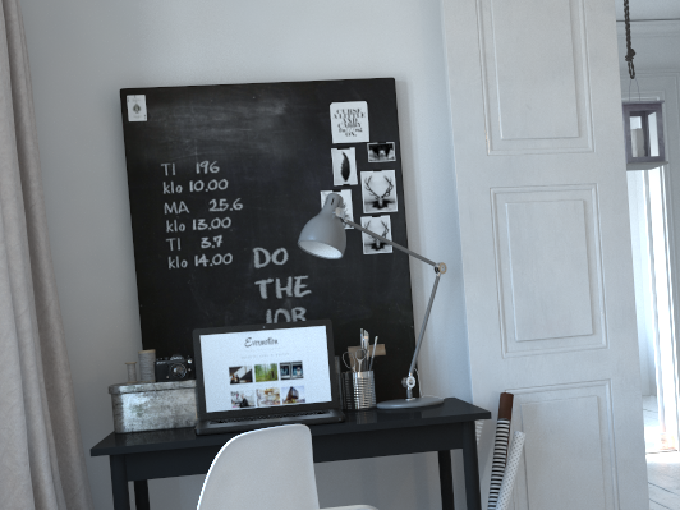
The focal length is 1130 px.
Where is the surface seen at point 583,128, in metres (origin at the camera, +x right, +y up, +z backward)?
(0.89, 0.46, -4.11)

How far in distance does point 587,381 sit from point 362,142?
1.18 m

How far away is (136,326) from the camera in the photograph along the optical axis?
4.05 metres

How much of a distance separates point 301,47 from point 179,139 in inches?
21.5

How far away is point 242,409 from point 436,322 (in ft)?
2.76

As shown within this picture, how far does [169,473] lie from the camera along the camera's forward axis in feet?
10.9

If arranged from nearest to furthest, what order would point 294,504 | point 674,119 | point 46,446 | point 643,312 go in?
point 294,504 < point 46,446 < point 674,119 < point 643,312

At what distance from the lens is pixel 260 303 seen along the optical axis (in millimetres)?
4030

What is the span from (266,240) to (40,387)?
0.96m

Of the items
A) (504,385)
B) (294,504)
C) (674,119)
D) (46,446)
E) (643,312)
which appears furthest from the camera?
(643,312)

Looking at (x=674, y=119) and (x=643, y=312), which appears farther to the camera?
(x=643, y=312)

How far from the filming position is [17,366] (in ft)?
10.7

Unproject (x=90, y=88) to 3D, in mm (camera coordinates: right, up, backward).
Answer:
(-853, 566, -4089)

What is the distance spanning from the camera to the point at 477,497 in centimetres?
337

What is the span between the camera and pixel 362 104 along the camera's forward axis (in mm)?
4094

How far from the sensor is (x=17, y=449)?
10.6 ft

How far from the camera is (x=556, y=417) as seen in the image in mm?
4008

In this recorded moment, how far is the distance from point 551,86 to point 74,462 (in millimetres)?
2085

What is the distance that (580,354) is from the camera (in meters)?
4.04

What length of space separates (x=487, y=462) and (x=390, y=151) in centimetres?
116

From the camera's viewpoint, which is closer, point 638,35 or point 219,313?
point 219,313

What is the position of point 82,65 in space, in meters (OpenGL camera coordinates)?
(-0.88, 0.64, -4.09)

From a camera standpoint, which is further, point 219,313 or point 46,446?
point 219,313
